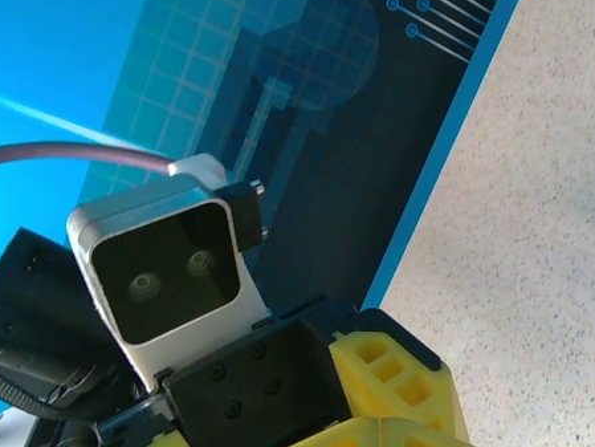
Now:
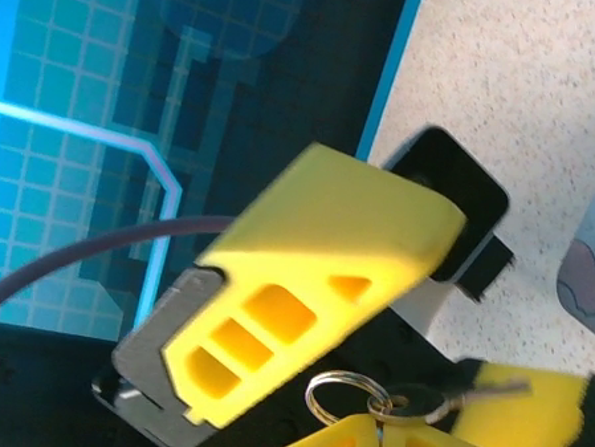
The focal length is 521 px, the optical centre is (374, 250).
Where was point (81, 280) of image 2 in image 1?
hidden
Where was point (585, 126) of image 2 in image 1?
out of view
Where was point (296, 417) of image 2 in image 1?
moved
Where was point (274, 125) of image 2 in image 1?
[337, 171]
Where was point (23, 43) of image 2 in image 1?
[126, 81]
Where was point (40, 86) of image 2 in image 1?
[135, 121]
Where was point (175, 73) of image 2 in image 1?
[255, 118]
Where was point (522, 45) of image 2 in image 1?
[594, 136]
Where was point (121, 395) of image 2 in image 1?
moved
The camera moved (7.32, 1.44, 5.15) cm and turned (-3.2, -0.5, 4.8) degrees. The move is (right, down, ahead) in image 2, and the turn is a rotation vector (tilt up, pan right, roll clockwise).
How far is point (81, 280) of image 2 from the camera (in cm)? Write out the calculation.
Match in image 1: hidden, so can't triangulate
Estimated depth ≈ 65.8 cm
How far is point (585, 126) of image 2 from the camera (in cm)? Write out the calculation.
Match in image 1: out of view, so can't triangulate
Estimated depth ≈ 31.1 cm
